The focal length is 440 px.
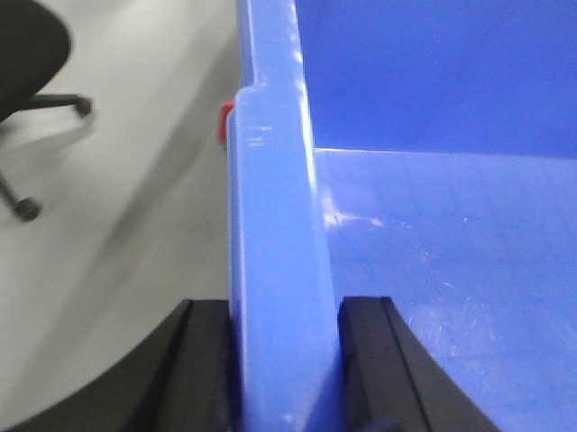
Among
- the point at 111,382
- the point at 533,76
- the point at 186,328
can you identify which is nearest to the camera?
the point at 111,382

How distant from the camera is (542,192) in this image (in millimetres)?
345

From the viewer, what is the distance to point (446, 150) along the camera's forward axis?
1.109ft

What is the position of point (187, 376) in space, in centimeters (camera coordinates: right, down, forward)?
(-1.7, 3.4, 8.4)

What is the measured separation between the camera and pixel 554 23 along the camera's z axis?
257mm

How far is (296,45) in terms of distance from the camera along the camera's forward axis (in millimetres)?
167

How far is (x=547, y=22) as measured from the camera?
256 millimetres

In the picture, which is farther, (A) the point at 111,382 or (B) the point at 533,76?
(B) the point at 533,76

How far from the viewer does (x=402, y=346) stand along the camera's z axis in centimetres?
8.9

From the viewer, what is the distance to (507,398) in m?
0.271

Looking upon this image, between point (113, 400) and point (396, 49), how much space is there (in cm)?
23.6

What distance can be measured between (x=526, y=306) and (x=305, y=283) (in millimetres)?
255

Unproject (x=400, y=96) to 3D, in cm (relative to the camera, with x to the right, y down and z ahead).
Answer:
(7.8, -6.4, 28.6)

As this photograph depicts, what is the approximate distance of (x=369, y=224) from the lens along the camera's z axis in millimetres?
306

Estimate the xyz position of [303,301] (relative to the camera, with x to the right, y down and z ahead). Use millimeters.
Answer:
(6, 24, 104)

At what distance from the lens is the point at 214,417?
0.255ft

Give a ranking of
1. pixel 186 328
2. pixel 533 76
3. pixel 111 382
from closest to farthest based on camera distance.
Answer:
pixel 111 382
pixel 186 328
pixel 533 76

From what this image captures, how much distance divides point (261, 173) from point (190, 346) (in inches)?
2.17

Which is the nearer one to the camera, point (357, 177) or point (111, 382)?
point (111, 382)

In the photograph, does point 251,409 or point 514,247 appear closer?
point 251,409

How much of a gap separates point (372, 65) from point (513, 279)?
17.3 centimetres

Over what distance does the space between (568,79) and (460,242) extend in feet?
0.393

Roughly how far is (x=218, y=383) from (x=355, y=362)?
2.6 centimetres
